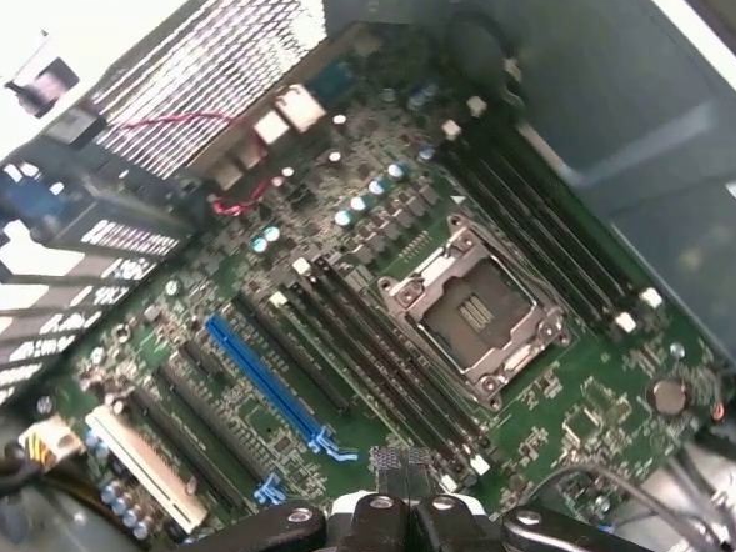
Operator: Tell me how far into the scene the point at (164, 466) sits, measured from the camera. Measure in meters. Format: JSON
Robot: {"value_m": 0.284}
Operator: What depth does the camera see the point at (422, 224) at? Measure in meters. Format: JSON
Robot: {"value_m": 0.292}
Operator: What distance separates the point at (319, 361) from the point at (164, 466)? Measure in meters. Format: JSON
Robot: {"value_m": 0.108}
Operator: Estimate the distance between the camera and the point at (85, 422). Measure in meters. Format: JSON
Robot: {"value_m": 0.288}
Operator: Find the depth of the point at (490, 366). Measure in meters. Format: JSON
Robot: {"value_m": 0.284}
Operator: Compute the depth of the point at (319, 361) in camera coordinates. Measure in meters. Format: JSON
Robot: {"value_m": 0.290}
Operator: please estimate depth for the point at (689, 236)
Measure in meters. Format: JSON
Robot: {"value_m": 0.234}
Operator: What's the camera's distance to the point at (484, 174)? Measure in meters. Format: JSON
Robot: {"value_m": 0.290}
